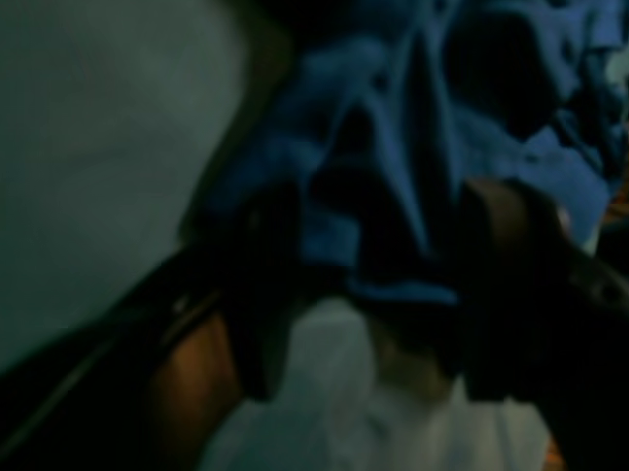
1. As seen in the photo, which lies farther from the camera: the point at (221,18) or the point at (119,27)?
The point at (221,18)
2. How far does the point at (25,6) lie from the point of view of this shot? No need to be exact.
11 cm
3. Hey, which is nearer the camera, the point at (87,215) or the point at (291,414)?
The point at (87,215)
4. Tell me the distance between the camera and the point at (392,293). No need to be exact.
18 cm
5. Please give distance of the point at (291,414) from the point at (87,215). No need to be exact.
7 cm
